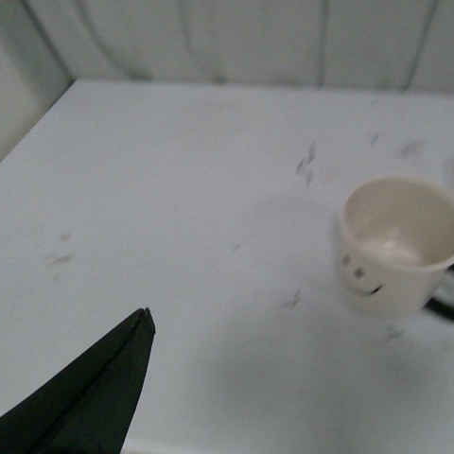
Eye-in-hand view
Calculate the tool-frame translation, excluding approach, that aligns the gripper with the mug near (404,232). right: 12.3 cm and down: 10.7 cm
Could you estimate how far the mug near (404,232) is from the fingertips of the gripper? approx. 28.1 cm
